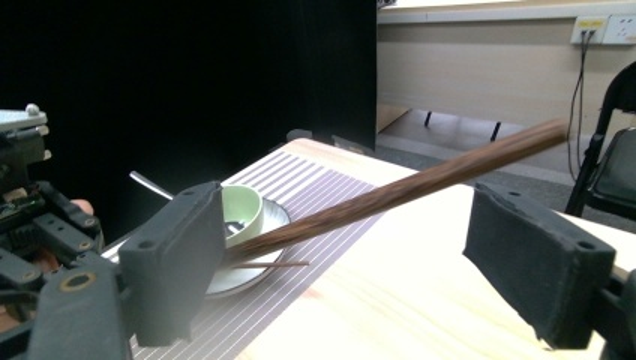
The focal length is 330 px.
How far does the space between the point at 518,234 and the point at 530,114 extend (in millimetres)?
1570

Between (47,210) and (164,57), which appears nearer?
(47,210)

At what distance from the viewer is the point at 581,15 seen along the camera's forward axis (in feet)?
3.53

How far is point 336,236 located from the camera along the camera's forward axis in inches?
17.47

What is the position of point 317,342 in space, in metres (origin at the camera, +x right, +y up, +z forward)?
(0.000, -0.163, 0.323)

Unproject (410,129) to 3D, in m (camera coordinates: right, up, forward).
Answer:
(0.591, 0.310, 2.066)

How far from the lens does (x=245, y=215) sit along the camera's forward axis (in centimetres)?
45.4

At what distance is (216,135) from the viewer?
149.0 centimetres

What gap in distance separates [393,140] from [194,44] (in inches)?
48.28

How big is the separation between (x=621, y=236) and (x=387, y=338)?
29.4 cm

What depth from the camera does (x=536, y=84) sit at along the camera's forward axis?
1.29 metres

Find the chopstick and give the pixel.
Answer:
(420, 183)

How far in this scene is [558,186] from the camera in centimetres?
141.0

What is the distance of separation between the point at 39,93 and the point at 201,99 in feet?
1.78

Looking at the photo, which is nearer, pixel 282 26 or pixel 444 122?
pixel 282 26

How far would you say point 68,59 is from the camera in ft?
3.23

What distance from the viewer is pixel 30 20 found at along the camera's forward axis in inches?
35.47

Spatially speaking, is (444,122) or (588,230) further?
(444,122)
